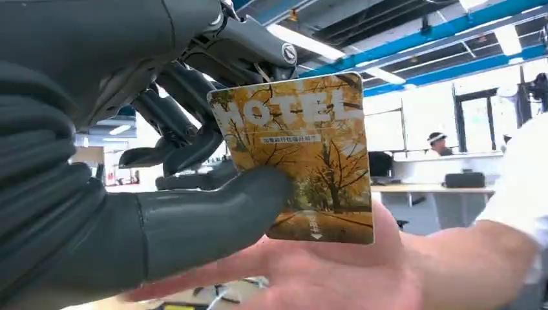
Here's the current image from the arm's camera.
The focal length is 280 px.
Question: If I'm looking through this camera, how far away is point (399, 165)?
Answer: 8.4 feet

